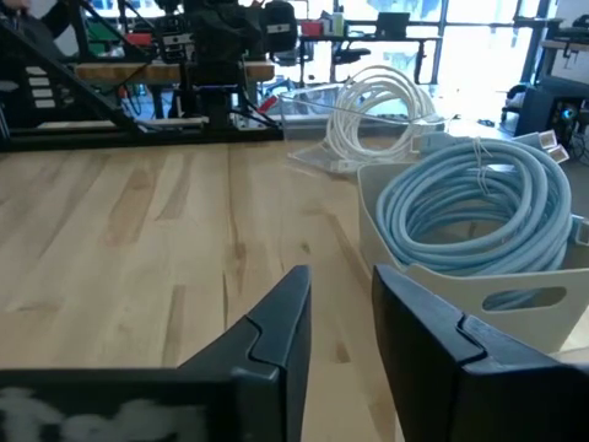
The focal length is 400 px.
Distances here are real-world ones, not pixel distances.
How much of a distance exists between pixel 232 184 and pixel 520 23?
13.690ft

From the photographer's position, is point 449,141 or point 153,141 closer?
point 449,141

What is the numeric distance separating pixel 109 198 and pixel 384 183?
0.347m

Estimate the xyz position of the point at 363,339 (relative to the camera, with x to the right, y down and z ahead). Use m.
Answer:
(0.052, 0.089, 0.299)

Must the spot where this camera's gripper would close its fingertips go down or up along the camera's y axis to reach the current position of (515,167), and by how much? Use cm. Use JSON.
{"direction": "up", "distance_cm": 6.0}

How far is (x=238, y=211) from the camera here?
19.03 inches

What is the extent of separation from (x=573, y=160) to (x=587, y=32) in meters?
1.118

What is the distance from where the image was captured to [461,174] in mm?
344

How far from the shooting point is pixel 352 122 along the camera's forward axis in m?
0.618

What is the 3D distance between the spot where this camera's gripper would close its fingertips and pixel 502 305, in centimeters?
19.0

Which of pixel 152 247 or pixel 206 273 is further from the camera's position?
pixel 152 247

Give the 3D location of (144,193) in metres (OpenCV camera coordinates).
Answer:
(-0.196, -0.036, 0.530)

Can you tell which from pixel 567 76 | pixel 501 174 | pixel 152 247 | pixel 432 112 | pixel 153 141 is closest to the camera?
pixel 501 174

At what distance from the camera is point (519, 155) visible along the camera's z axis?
29.6 centimetres

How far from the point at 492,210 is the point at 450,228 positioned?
0.195ft

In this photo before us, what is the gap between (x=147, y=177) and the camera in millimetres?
583

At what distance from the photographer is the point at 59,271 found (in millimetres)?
377

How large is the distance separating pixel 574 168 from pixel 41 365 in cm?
352.1

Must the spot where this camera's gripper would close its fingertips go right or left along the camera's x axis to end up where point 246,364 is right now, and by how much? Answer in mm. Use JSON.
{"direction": "left", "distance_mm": 23}

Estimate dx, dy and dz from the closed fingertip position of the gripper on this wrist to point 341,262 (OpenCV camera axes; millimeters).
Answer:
(31, 22, 280)

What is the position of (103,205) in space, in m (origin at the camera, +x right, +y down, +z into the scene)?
(-0.234, -0.019, 0.500)

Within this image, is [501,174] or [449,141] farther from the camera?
[449,141]

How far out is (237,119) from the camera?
74.6 cm

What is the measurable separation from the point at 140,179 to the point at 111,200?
2.82 inches

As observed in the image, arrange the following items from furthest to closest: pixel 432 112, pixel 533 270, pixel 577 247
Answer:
pixel 432 112 > pixel 577 247 > pixel 533 270

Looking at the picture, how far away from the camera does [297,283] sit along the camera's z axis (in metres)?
0.096

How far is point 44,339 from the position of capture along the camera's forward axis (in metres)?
0.301
